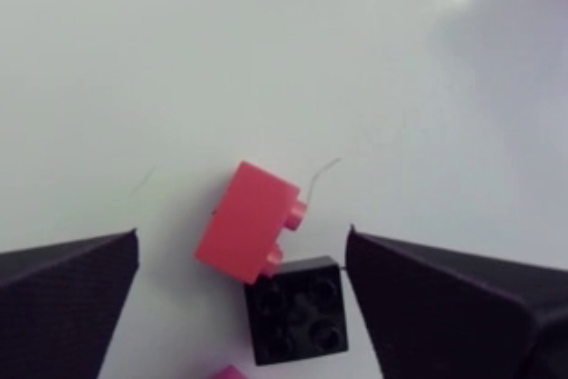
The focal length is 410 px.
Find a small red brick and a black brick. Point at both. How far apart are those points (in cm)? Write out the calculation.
Small red brick: pixel (253, 222), depth ≈ 11.5 cm
Black brick: pixel (300, 314), depth ≈ 12.0 cm
Difference in the image plane ≈ 3.5 cm
Depth difference = 12.0 - 11.5 = 0.5 cm
Straight-line distance = √(difference in the image plane² + depth difference²) = √(3.5² + 0.5²) = 3.5 cm
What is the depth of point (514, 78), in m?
0.15
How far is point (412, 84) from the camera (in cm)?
15.1
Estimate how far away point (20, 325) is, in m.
0.06
